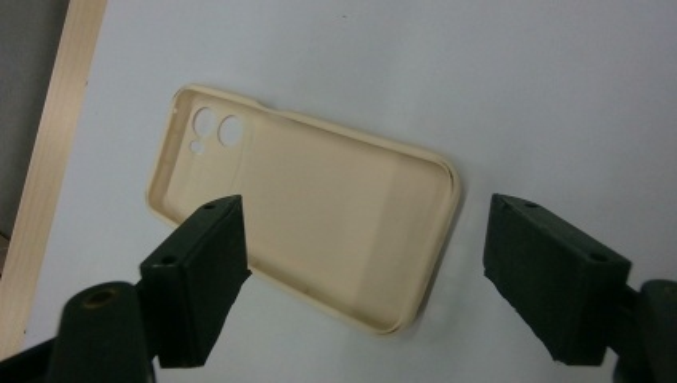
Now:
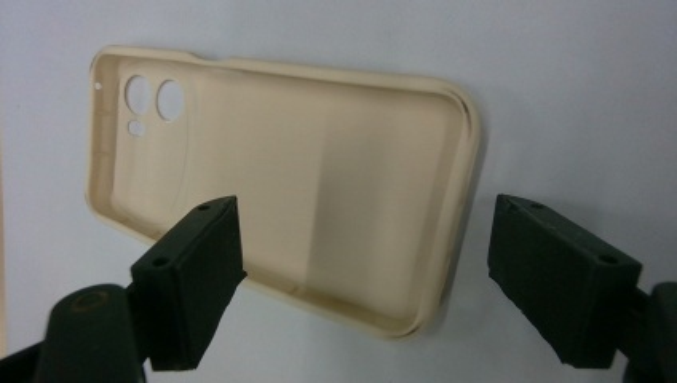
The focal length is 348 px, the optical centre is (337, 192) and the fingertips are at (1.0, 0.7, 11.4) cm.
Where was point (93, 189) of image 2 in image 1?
[152, 189]
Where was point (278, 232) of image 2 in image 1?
[299, 241]
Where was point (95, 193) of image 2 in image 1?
[152, 193]
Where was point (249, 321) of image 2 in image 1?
[265, 313]
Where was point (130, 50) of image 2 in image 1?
[208, 89]
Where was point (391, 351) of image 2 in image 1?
[375, 348]
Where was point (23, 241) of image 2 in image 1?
[73, 225]
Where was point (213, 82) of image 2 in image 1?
[268, 124]
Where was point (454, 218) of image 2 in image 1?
[435, 249]
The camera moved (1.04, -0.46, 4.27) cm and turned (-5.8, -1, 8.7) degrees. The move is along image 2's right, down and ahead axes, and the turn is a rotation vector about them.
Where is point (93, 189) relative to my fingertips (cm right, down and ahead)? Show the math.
Same point in image 1: (152, 189)
Lens distortion: small
Corrected for the turn = (152, 189) rotated by (5.8, 1, -8.7) degrees = (158, 181)
Parallax in x = 158 - 93 = 65 px
Pixels from centre = 158 - 337 = -179 px
Depth = (focal length * move right - pixels from centre * move ahead) / parallax = (348 * 1.04 - (-179) * 4.27) / 65 = (361.92 - (-764.33)) / 65 = 1126.25 / 65 = 17.3 cm
Right of the camera: about -12.3 cm
Down from the camera: about -0.2 cm
Offset = (right, down, depth) - fingertips = (-12.3, -0.2, 17.3) - (1.0, 0.7, 11.4) = (-13.3, -0.9, 5.9) cm
Between the fingers? no
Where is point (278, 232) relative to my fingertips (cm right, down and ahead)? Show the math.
Same point in image 1: (299, 241)
Lens distortion: small
Corrected for the turn = (299, 241) rotated by (5.8, 1, -8.7) degrees = (311, 210)
Parallax in x = 311 - 278 = 33 px
Pixels from centre = 311 - 337 = -26 px
Depth = (focal length * move right - pixels from centre * move ahead) / parallax = (348 * 1.04 - (-26) * 4.27) / 33 = (361.92 - (-111.02)) / 33 = 472.94 / 33 = 14.3 cm
Right of the camera = (x - centre x) * depth / focal length = (278 - 337) * 14.3 / 348 = -2.4 cm
Down from the camera = (y - centre y) * depth / focal length = (232 - 192) * 14.3 / 348 = 1.6 cm
Offset = (right, down, depth) - fingertips = (-2.4, 1.6, 14.3) - (1.0, 0.7, 11.4) = (-3.4, 0.9, 2.9) cm
Between the fingers? no
